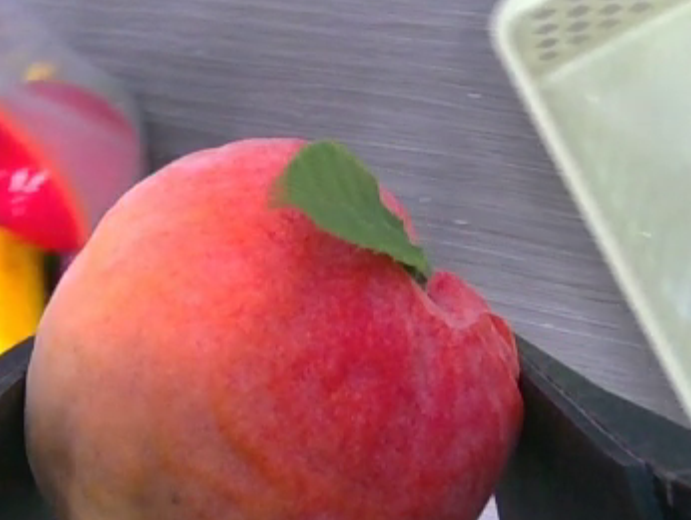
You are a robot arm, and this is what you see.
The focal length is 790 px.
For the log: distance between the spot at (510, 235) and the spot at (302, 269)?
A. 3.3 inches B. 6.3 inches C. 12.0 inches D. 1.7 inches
C. 12.0 inches
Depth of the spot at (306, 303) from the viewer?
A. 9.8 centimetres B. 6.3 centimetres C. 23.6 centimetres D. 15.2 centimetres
A. 9.8 centimetres
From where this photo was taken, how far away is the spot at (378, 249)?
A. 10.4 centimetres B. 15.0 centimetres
A. 10.4 centimetres
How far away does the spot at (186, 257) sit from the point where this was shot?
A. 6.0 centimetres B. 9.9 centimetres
B. 9.9 centimetres
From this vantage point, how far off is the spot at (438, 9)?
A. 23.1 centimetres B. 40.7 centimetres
B. 40.7 centimetres
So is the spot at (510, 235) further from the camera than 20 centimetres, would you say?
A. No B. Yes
B. Yes
